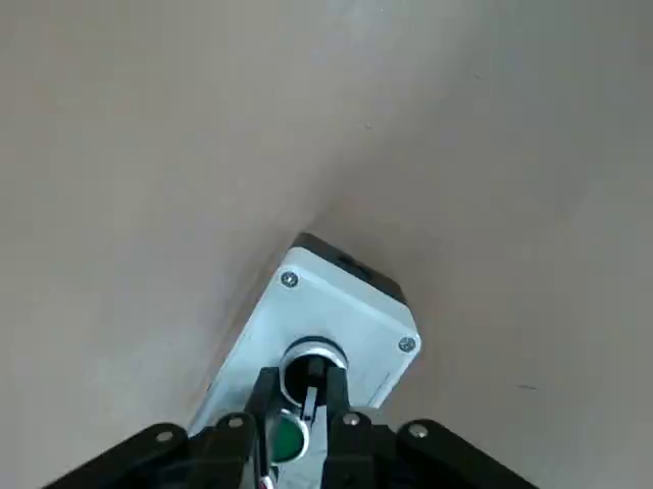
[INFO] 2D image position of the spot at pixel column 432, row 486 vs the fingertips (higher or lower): lower
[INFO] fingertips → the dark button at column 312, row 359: 0.4 inches
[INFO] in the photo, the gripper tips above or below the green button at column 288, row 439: above
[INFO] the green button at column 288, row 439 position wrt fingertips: left 0.3 inches, down 1.1 inches, forward 0.2 inches
